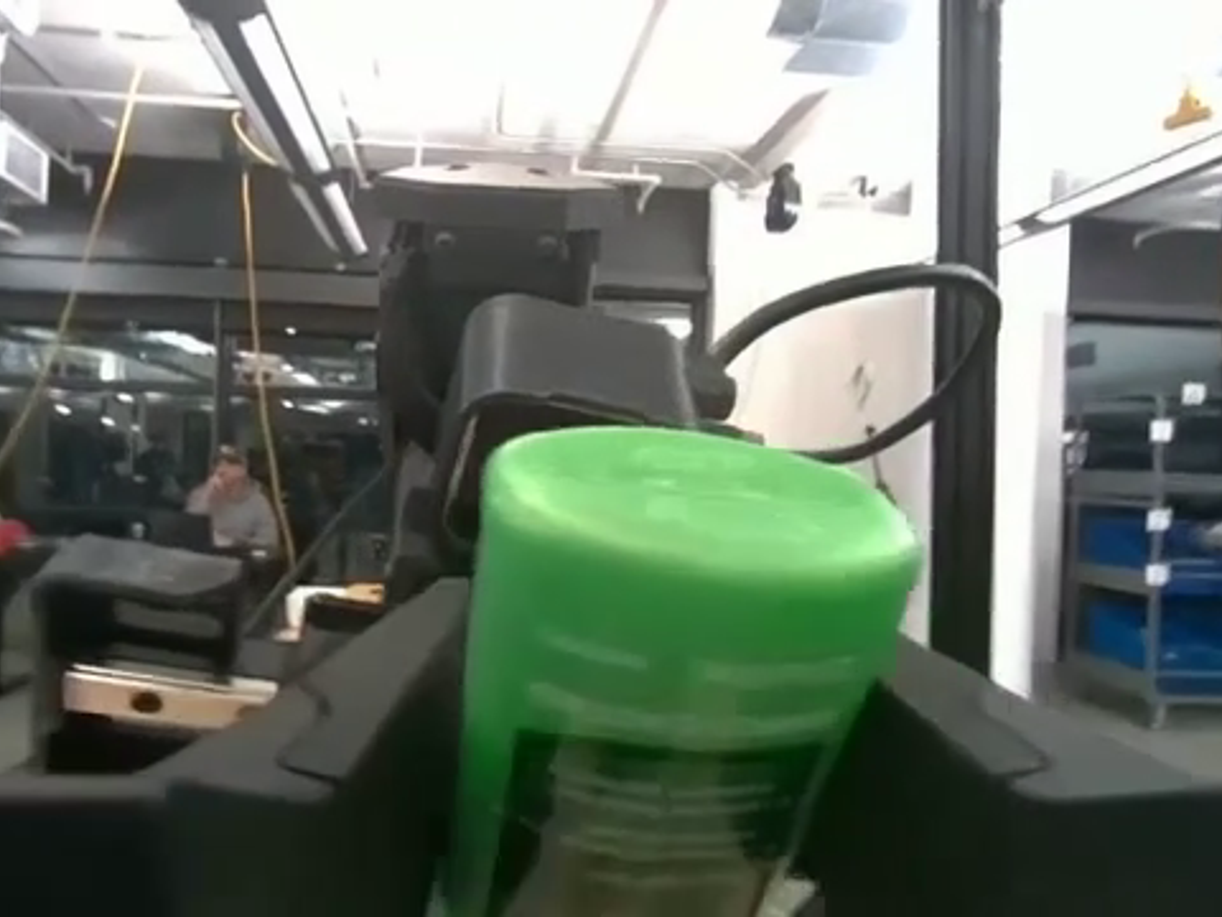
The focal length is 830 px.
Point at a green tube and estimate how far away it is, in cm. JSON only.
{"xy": [701, 561], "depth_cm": 6.3}
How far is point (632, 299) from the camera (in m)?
5.021
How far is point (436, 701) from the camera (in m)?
0.083
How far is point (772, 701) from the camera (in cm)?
6.6
